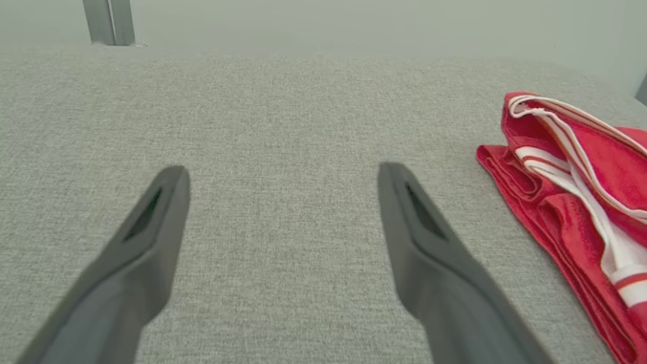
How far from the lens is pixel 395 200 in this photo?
0.099 metres

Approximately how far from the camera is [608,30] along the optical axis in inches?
33.37

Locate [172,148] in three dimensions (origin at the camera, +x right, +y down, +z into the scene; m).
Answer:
(-0.095, -0.021, 0.287)

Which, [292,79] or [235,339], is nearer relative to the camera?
[235,339]

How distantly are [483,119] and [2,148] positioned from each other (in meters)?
0.330

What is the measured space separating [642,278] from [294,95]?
0.237 meters

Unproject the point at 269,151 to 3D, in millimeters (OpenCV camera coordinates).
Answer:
(-34, -19, 296)

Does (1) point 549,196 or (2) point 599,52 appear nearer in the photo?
(1) point 549,196

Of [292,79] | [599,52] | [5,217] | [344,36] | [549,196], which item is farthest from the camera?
[599,52]

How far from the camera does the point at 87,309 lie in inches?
2.71

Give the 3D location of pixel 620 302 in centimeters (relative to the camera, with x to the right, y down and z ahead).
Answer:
(13.1, 5.3, 22.8)

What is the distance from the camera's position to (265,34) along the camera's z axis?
29.97 inches

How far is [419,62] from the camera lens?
0.458m

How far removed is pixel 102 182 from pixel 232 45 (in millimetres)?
556

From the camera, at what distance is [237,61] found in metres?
0.414

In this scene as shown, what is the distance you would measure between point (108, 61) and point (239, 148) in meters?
0.186

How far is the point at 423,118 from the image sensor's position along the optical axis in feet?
1.161

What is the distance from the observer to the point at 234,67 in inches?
15.75

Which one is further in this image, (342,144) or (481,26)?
(481,26)

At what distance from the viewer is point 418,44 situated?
2.663 ft

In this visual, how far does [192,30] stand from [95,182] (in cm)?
54.9

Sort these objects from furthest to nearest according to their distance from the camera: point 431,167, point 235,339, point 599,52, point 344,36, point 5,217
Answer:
1. point 599,52
2. point 344,36
3. point 431,167
4. point 5,217
5. point 235,339

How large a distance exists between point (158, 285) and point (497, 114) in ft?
1.113
